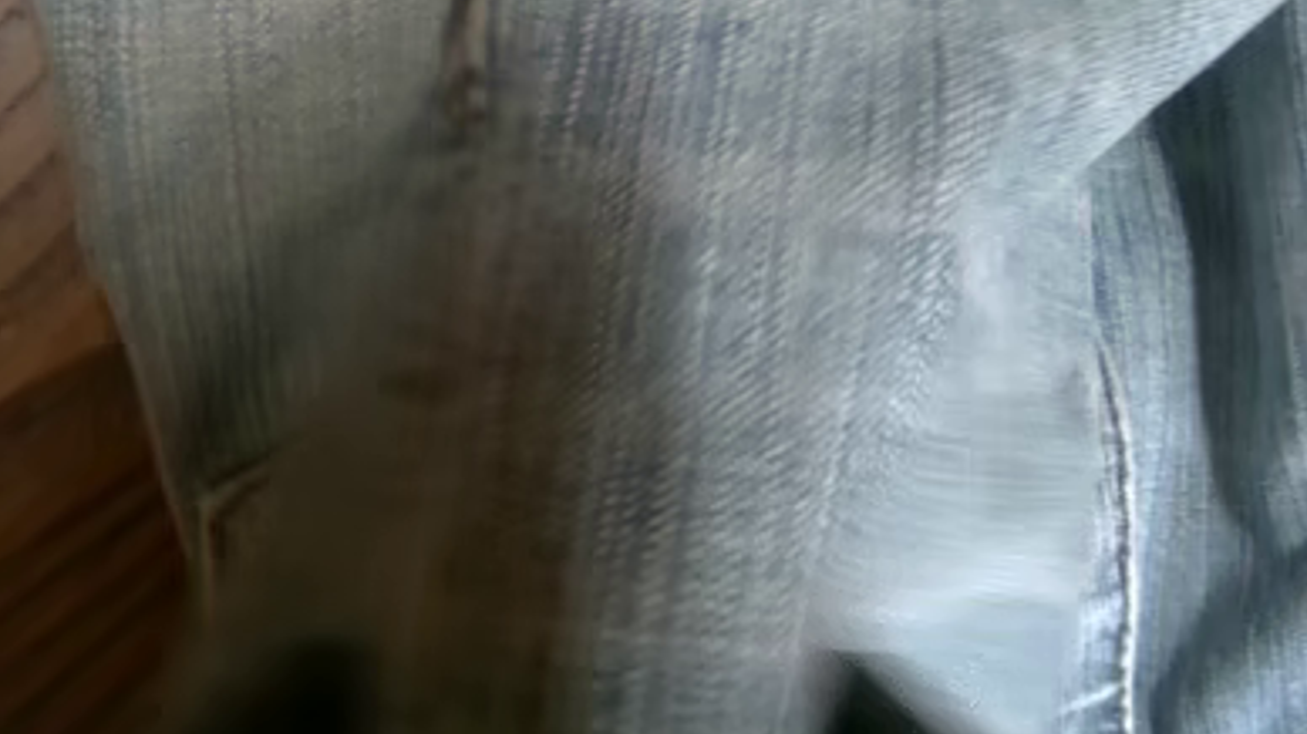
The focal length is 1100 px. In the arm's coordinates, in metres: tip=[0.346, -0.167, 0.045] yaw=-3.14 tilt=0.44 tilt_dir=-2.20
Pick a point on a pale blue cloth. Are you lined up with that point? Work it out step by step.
Pale blue cloth: at (992, 180)
Where the gripper would land: (586, 693)
Gap right in the picture ~ 0.036 m
Gap up in the picture ~ 0.045 m
Picture right, in the arm's axes = (cos(yaw), sin(yaw)) = (cos(-3.14), sin(-3.14)) = (-1.000, -0.002)
Picture up, in the arm's axes = (-sin(yaw), cos(yaw)) = (0.002, -1.000)
Move = gap right * picture right + gap up * picture up = 0.036 * (-1.000, -0.002) + 0.045 * (0.002, -1.000) = (-0.036, -0.045) m
Goal = tip + move = (0.346, -0.167) + (-0.036, -0.045) = (0.310, -0.212) m
Length of the move = sqrt((-0.036)**2 + (-0.045)**2) = 0.058 m
Lined up (within 0.02 m)? 0.058 >= 0.02, so no
